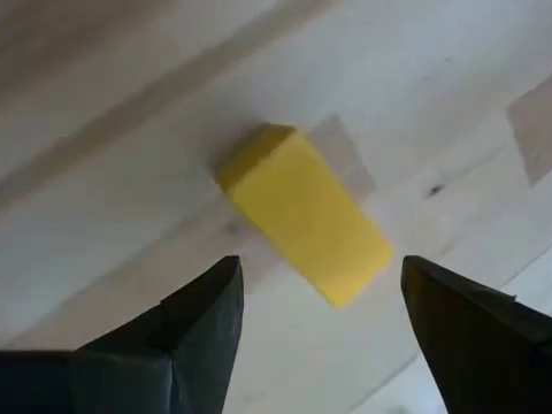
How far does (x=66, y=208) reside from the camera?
4.98 inches

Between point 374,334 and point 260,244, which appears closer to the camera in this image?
point 260,244

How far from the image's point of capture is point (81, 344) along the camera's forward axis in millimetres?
139

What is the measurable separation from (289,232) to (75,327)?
0.09 meters

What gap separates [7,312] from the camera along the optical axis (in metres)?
0.13

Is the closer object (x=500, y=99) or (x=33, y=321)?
(x=33, y=321)

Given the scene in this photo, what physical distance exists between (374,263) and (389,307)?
55 millimetres

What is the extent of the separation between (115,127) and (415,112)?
0.12 m

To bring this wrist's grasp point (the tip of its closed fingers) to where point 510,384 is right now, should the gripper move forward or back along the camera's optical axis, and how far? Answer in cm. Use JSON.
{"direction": "back", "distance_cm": 4.8}

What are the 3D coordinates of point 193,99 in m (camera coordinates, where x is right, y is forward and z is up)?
(-0.028, 0.129, 0.037)

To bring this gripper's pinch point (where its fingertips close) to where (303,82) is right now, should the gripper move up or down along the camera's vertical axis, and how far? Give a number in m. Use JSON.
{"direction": "up", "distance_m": 0.065}

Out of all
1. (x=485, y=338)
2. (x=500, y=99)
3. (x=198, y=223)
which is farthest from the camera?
(x=500, y=99)

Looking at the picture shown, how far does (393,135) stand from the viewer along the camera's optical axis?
154 millimetres

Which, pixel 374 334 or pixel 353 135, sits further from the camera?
pixel 374 334

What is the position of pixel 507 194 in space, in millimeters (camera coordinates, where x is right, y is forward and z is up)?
(115, 179, 6)

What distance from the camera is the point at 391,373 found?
185 millimetres

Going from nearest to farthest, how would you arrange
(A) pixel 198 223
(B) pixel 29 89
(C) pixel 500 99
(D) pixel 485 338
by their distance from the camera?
(D) pixel 485 338
(B) pixel 29 89
(A) pixel 198 223
(C) pixel 500 99

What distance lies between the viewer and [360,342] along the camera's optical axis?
175 mm

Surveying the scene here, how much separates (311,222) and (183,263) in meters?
0.05

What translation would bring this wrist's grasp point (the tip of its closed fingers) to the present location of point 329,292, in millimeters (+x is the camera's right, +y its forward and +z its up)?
(3, 21, -11)

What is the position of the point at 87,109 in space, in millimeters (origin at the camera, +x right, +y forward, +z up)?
(-59, 121, 31)

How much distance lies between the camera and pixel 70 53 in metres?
0.12

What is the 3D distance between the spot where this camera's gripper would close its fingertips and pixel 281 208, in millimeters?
25

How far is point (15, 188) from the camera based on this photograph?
12.1 cm

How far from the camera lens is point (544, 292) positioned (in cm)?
20.4

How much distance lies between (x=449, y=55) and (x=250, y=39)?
84 mm
